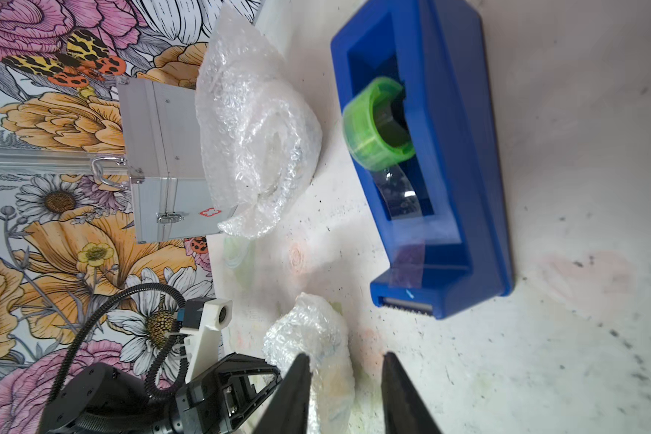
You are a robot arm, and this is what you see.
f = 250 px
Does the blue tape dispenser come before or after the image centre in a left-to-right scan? after
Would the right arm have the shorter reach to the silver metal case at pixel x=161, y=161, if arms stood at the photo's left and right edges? no
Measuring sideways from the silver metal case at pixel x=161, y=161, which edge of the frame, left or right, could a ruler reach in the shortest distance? left
